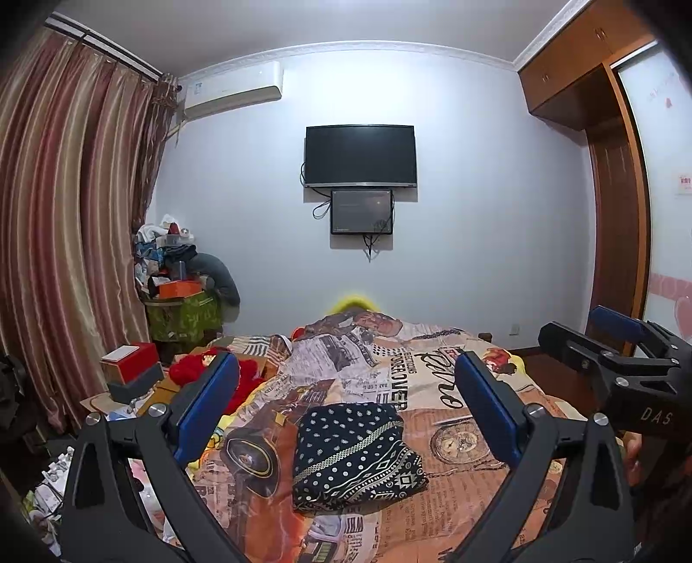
How far off is pixel (447,135) from whoever took this picture? Give it in feet. Answer: 5.3
Depth to pixel (148,274), please. Give it in feet. Answer: 4.9
Find the distance between pixel (414,481) and pixel (249,486). Give it in feet. Answer: 0.9
Can you tell how much farther the camera is from pixel (196,292) than from pixel (414,481)? Give it in feet. Answer: 4.1
Looking at this photo, what's the depth of pixel (202,98)? Give it in feet. Answer: 5.0
i need the depth for pixel (419,185)
Give it in feet. Answer: 5.6
How far off is pixel (249,486) from whoever took this picture? Give it in feet. Answer: 1.1
